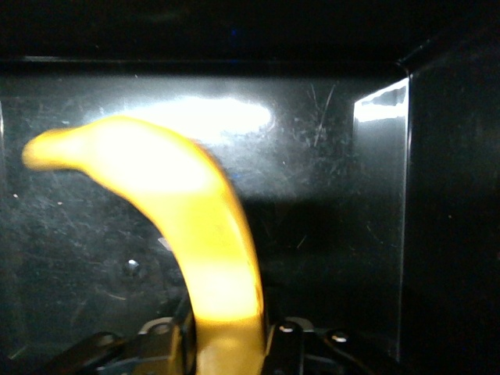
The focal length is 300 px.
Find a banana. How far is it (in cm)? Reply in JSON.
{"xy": [141, 160], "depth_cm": 12.1}
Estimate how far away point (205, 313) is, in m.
0.13
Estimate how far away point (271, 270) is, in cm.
16.7
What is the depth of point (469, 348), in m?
0.12
